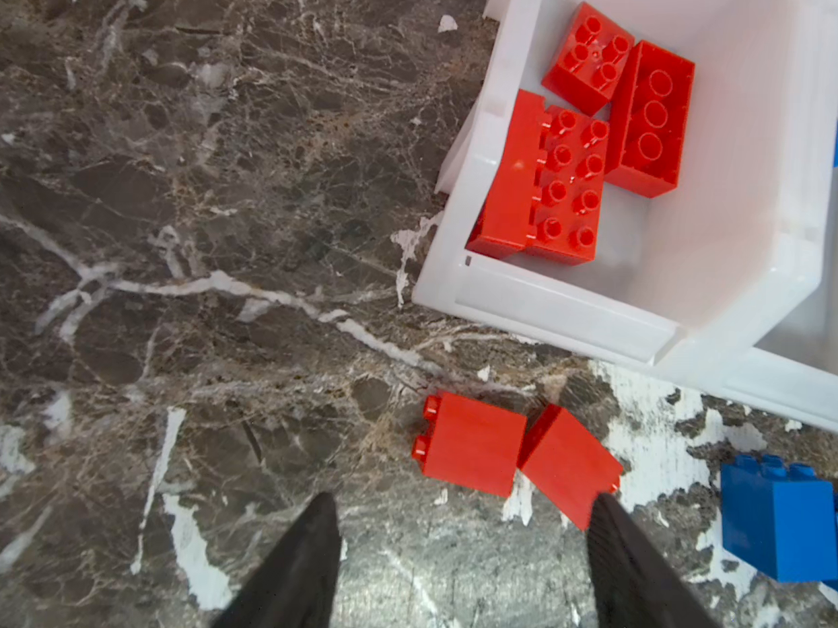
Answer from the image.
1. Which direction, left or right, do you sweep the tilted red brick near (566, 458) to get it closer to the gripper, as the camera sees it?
Left
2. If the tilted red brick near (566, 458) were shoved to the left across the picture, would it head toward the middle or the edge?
The middle
